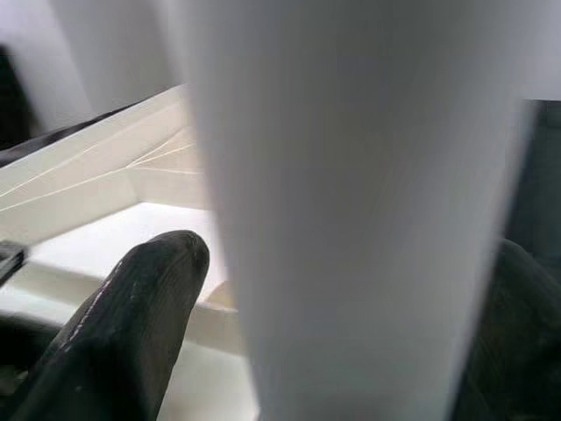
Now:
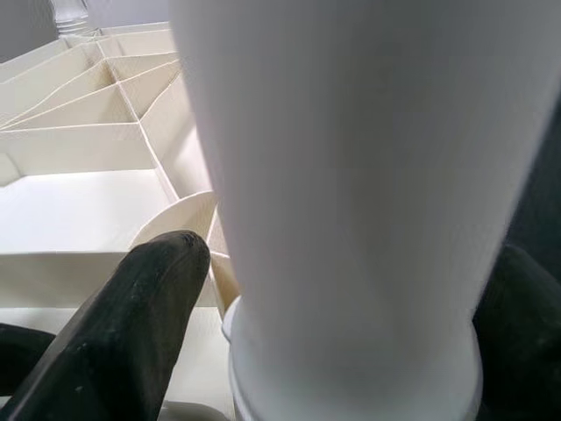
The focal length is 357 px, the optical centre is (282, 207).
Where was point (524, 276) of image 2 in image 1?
on the gripper
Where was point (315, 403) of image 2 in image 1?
out of view
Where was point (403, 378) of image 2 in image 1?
out of view
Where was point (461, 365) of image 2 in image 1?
out of view
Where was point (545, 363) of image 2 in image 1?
on the gripper
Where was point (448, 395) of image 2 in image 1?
out of view
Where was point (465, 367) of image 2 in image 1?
out of view
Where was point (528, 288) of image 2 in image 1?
on the gripper
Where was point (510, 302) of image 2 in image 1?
on the gripper
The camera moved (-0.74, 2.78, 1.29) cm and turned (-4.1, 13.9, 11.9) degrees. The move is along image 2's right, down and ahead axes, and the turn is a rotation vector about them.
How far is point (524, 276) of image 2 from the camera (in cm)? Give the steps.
In image 1: it moves with the camera, so can't triangulate
Estimated depth ≈ 6.4 cm
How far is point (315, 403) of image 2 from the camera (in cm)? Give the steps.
In image 1: out of view, so can't triangulate
Estimated depth ≈ 6.1 cm
